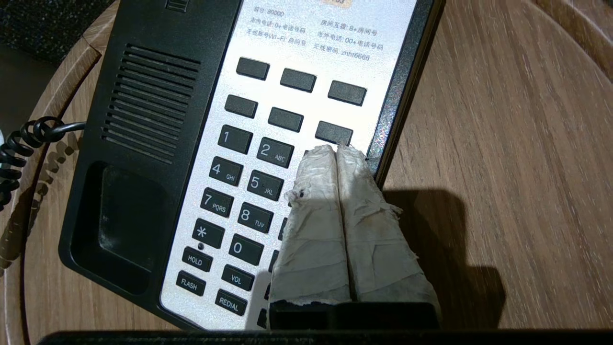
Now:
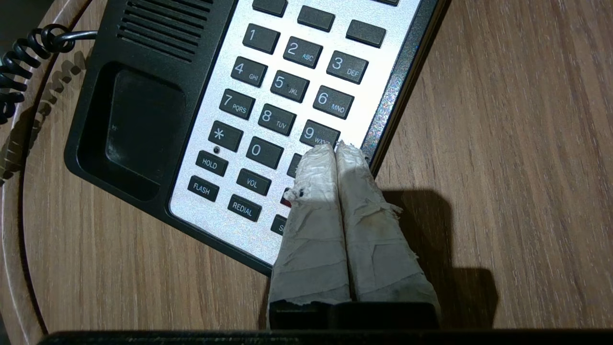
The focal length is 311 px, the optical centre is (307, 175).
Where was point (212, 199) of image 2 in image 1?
[200, 294]
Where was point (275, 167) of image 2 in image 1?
[257, 264]
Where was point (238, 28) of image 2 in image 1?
[213, 129]
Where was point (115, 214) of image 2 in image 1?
[112, 294]
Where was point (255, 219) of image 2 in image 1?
[241, 314]
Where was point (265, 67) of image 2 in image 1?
[241, 166]
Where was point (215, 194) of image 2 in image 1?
[202, 289]
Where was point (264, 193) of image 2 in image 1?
[248, 289]
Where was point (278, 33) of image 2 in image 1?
[250, 134]
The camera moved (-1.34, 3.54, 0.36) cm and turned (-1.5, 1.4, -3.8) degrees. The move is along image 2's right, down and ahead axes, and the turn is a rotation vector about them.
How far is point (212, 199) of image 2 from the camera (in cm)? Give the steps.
In image 1: (200, 294)
Lens distortion: small
Corrected for the turn = (200, 294) rotated by (1.5, -1.4, 3.8) degrees = (185, 278)
Disparity in y = 278 - 199 = 79 px
Pixels from centre = 278 - 175 = 103 px
Depth = (focal length * move down - pixels from centre * move ahead) / disparity = (311 * 3.54 - 103 * 0.36) / 79 = (1100.94 - 37.08) / 79 = 1063.86 / 79 = 13.5 cm
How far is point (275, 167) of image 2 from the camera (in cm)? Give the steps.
In image 1: (257, 264)
Lens distortion: small
Corrected for the turn = (257, 264) rotated by (1.5, -1.4, 3.8) degrees = (244, 252)
Disparity in y = 252 - 167 = 85 px
Pixels from centre = 252 - 175 = 77 px
Depth = (focal length * move down - pixels from centre * move ahead) / disparity = (311 * 3.54 - 77 * 0.36) / 85 = (1100.94 - 27.72) / 85 = 1073.22 / 85 = 12.6 cm
